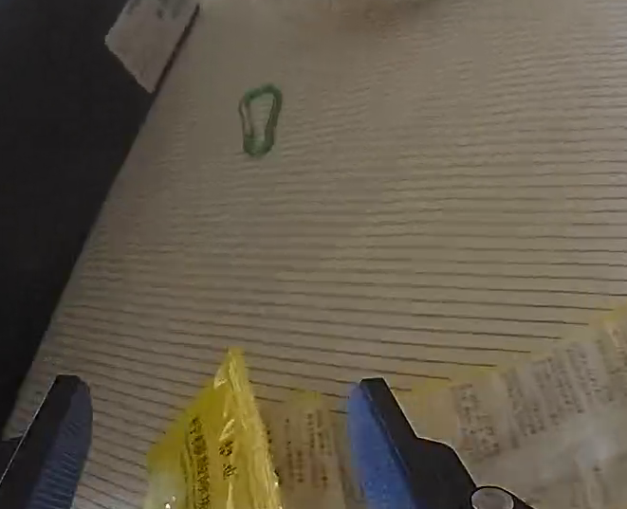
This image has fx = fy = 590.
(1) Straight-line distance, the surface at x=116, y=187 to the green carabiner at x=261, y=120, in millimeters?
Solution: That's roughly 88 mm.
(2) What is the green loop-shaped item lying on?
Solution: It is lying on the beige striped surface.
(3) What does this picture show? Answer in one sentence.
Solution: A gripper's two jaws are seen above a beige striped surface with yellow printed packaging near them and a green loop-shaped item farther away.
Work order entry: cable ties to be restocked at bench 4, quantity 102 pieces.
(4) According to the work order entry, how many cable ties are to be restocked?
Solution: The entry calls for 102 pieces.
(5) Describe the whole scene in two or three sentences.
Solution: The camera looks out over a beige surface covered in thin dark lines, with a dark area along the left side. Two dark gripper jaws with blue inner pads reach in from the bottom, around a shiny yellow wrapper and near some clear, yellow-edged printed packaging. A green carabiner-like loop lies toward the top, and a pale piece with faint markings sits in the upper left.
